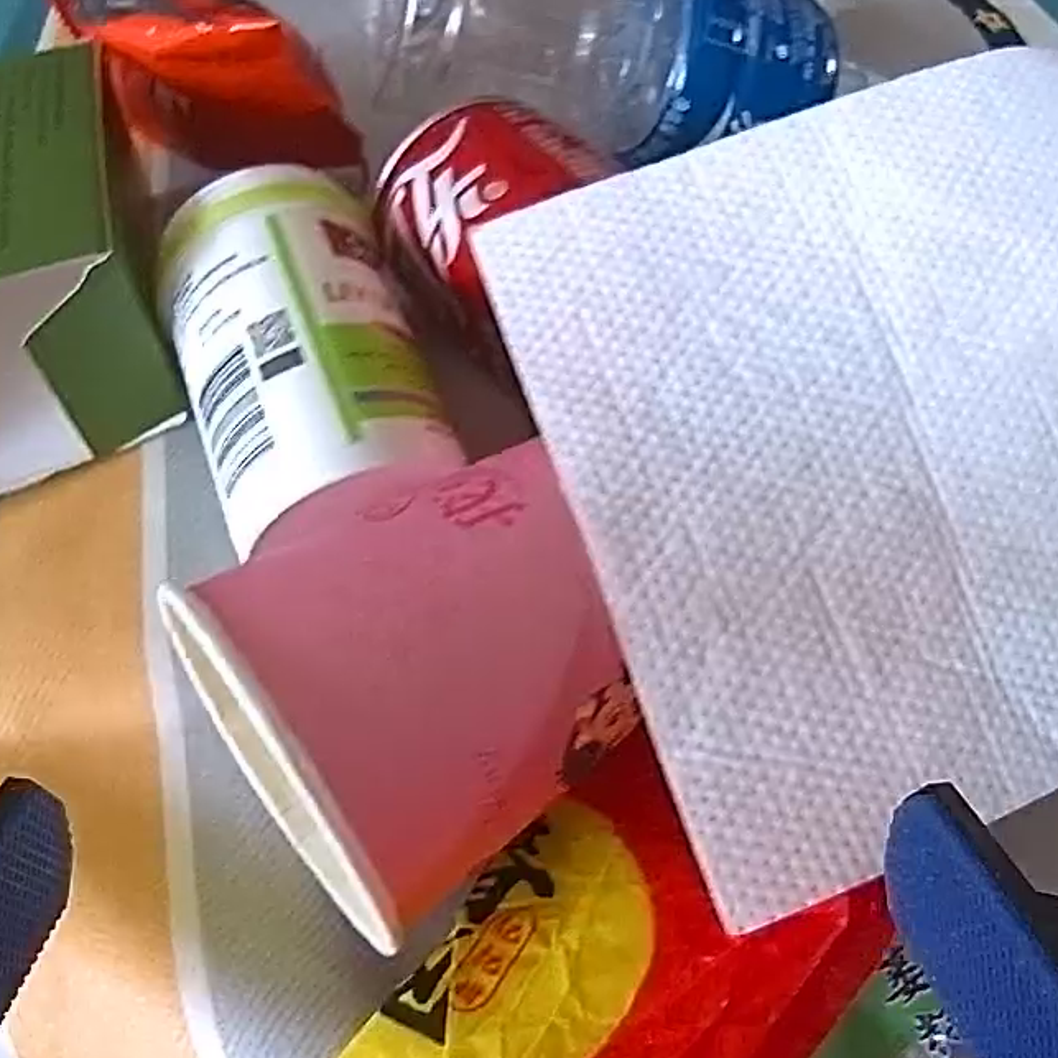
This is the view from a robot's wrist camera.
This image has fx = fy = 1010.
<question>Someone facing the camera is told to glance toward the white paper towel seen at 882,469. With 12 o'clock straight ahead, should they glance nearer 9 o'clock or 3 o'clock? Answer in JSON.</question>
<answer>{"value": "9 o'clock"}</answer>
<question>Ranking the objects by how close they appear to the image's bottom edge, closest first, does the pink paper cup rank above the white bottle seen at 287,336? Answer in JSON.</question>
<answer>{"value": "yes"}</answer>
